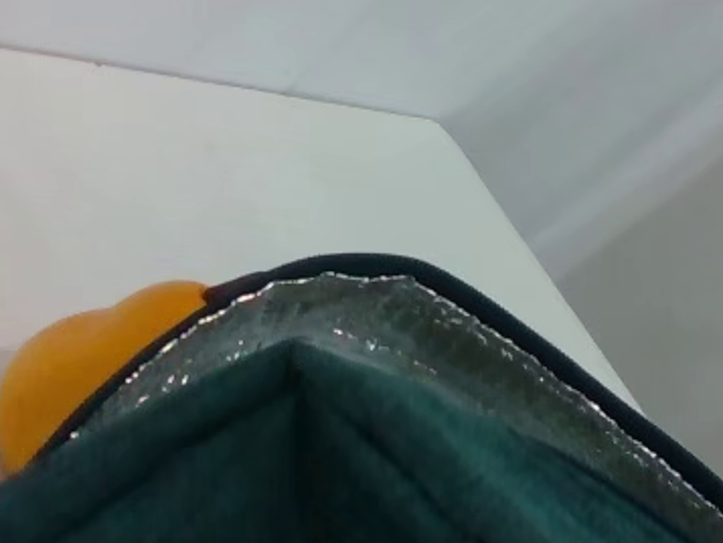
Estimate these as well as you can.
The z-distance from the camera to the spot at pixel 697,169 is 164 cm.
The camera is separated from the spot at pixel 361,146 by 77 cm.
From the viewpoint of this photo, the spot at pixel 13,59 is 53 cm away.
